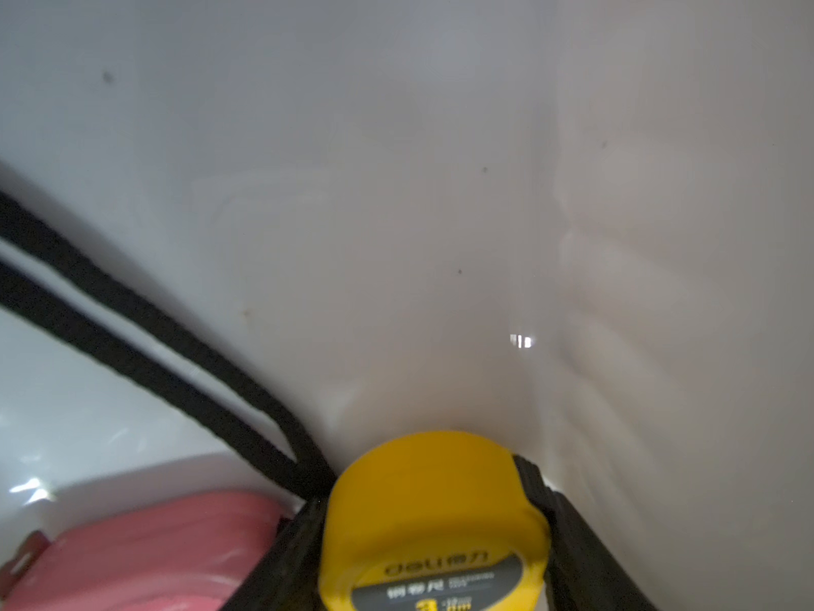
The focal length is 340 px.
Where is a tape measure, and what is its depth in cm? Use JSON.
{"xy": [437, 535], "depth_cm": 6.8}
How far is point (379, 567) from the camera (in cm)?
6.8
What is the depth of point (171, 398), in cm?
7.8
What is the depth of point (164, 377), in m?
0.075
